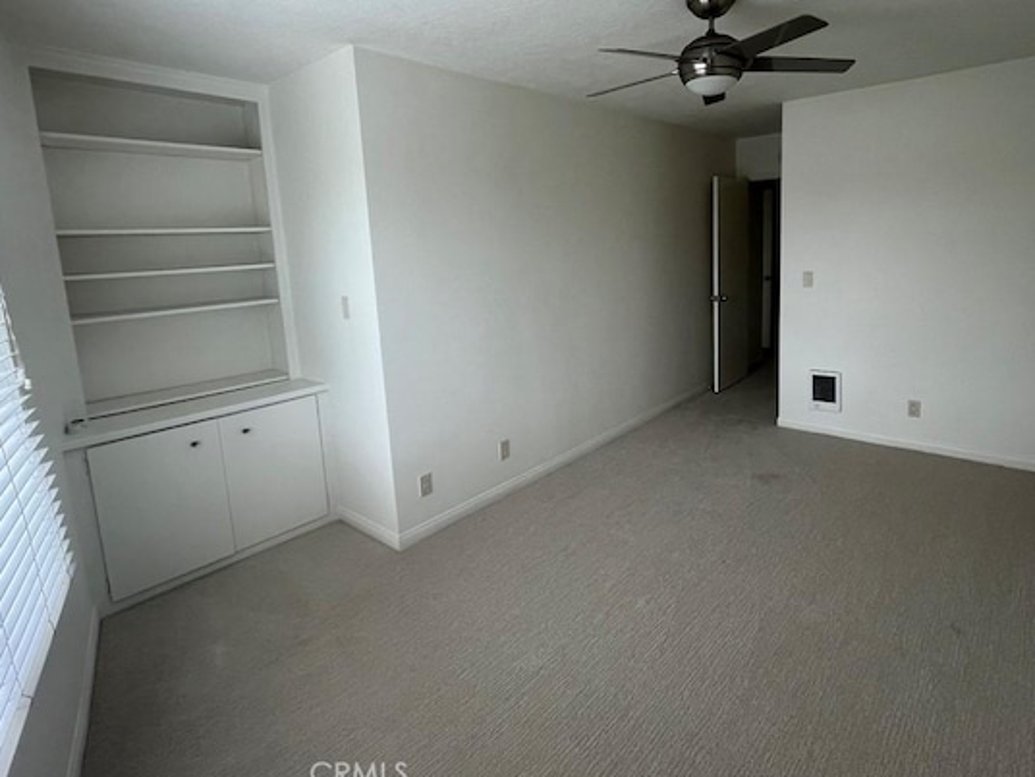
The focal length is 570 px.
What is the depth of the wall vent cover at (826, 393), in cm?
420.7
